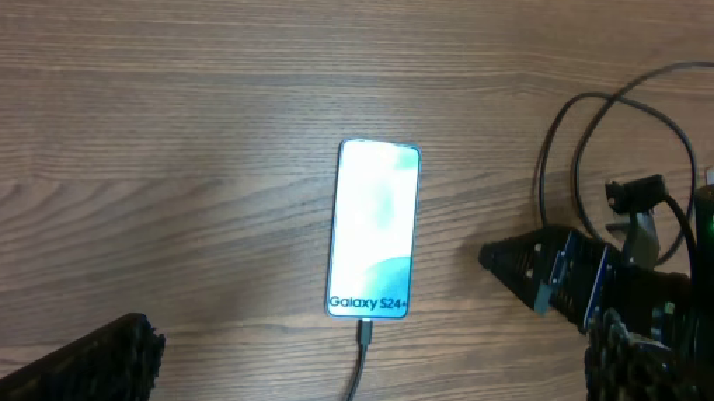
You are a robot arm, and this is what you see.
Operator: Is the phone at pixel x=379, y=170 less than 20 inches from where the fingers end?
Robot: yep
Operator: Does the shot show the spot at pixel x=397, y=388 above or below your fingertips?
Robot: below
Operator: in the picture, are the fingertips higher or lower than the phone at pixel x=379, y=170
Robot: lower
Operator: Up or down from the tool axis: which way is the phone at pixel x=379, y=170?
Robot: down
